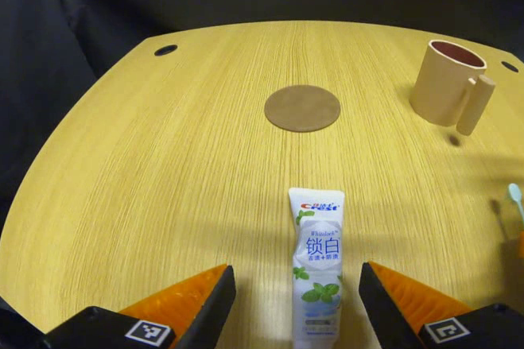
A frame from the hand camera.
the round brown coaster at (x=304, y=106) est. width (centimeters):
7.9
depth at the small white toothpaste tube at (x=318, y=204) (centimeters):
18.6
